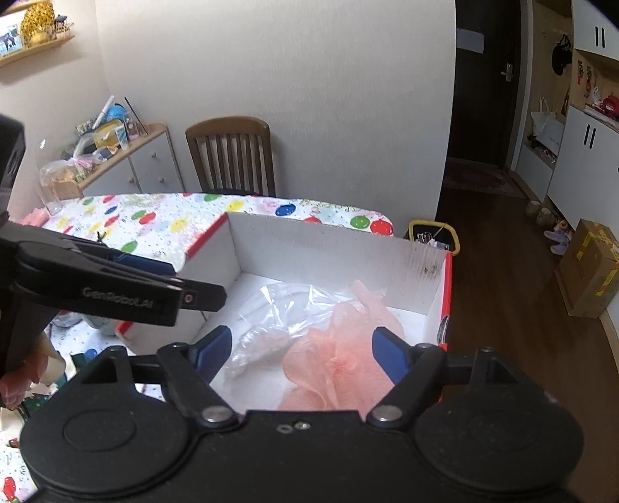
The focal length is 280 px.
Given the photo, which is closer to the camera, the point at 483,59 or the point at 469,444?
the point at 469,444

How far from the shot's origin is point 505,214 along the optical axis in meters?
1.792

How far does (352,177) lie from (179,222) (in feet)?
2.875

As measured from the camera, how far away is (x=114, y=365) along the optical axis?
0.236ft

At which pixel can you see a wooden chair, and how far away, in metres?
(231, 154), 1.238 metres

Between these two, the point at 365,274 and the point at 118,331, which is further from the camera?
the point at 365,274

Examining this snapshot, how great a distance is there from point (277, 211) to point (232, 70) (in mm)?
863

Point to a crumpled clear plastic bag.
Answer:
(270, 309)

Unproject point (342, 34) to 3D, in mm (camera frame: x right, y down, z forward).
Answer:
(144, -853, 813)

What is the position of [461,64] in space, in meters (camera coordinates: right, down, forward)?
(1.403, -1.772, 1.805)

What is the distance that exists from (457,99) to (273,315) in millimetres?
2711

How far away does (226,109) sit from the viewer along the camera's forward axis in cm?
110.9

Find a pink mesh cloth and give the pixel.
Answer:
(341, 348)

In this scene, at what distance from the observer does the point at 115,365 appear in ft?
0.236

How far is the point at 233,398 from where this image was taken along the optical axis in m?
0.277

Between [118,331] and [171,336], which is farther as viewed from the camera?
[171,336]

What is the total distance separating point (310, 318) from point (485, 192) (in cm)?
235.3

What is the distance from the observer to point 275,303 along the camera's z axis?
0.372 m

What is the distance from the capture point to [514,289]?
1.272 meters

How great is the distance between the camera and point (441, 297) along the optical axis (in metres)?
0.250
